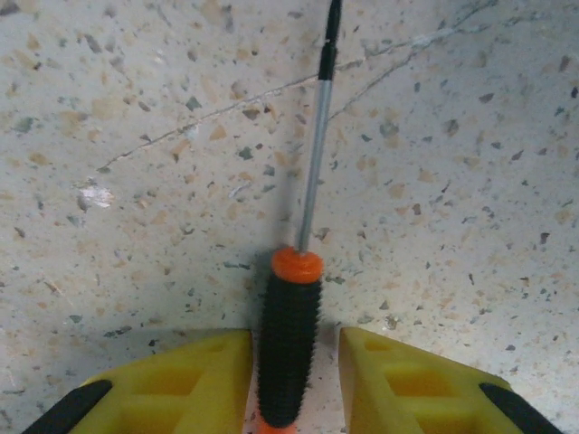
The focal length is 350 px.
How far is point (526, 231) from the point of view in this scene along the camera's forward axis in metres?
0.088

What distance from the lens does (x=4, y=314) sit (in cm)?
8.2

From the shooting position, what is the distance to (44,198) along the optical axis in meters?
0.073

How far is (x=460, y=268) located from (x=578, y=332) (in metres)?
0.048

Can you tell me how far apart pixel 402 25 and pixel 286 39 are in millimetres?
23

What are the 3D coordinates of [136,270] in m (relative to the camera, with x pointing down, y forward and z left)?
(0.013, 0.081, 0.035)

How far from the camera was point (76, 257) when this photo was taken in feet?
0.256

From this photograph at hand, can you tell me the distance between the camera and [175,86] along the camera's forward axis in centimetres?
6.7

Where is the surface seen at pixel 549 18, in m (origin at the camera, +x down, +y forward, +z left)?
(-0.040, 0.070, -0.052)

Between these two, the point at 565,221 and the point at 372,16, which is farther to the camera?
the point at 565,221

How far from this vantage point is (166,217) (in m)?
0.077

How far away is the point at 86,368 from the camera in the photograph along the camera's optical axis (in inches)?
3.53

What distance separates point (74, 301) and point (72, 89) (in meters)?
0.048

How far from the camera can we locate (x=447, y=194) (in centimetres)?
8.2

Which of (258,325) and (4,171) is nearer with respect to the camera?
(4,171)

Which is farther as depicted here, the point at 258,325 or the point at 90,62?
the point at 258,325

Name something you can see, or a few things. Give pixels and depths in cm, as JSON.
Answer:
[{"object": "loose black-and-orange screwdriver", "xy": [290, 343], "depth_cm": 8.1}]

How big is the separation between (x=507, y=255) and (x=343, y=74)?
0.063m
